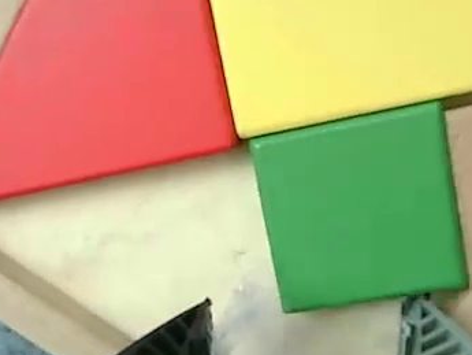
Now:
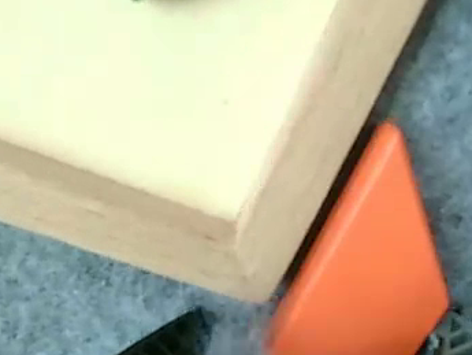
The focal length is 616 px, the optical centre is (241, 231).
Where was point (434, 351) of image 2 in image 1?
on the gripper
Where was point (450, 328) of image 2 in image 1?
on the gripper
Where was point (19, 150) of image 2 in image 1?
out of view
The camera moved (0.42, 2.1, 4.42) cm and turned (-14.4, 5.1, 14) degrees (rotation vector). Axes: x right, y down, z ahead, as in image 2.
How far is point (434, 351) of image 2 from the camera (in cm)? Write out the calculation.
In image 1: it moves with the camera, so can't triangulate
Depth by eye ~ 10.9 cm
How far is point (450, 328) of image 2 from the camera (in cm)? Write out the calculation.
In image 1: it moves with the camera, so can't triangulate
Depth by eye ~ 11.2 cm
